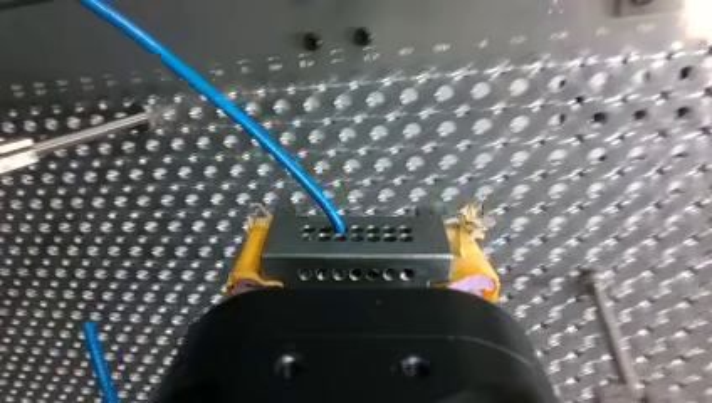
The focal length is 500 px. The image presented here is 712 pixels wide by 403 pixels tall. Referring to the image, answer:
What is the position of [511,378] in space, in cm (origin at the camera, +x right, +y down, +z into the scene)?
(2.2, 2.4, 7.1)

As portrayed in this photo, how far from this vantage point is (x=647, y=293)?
30.0 centimetres

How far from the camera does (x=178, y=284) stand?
0.390 metres

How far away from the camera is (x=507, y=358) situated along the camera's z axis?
2.94 inches

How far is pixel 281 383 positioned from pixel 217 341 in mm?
14

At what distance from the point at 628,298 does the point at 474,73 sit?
164mm

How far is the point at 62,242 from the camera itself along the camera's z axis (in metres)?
0.404

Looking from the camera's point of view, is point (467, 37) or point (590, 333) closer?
point (467, 37)

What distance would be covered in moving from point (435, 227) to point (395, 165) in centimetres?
19.3

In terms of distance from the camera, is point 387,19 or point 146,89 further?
point 146,89

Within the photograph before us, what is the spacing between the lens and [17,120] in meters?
0.370

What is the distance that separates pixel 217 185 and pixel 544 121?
0.214 m

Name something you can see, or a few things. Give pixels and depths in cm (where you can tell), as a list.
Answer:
- black connector [356,261]: 11.2 cm
- desk [588,126]: 27.4 cm
- blue cable [227,104]

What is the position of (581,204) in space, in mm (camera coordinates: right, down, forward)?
(131, -2, 290)

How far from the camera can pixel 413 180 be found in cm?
31.1

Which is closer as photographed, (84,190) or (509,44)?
(509,44)

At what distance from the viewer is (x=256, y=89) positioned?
315mm

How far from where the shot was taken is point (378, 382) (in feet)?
0.230
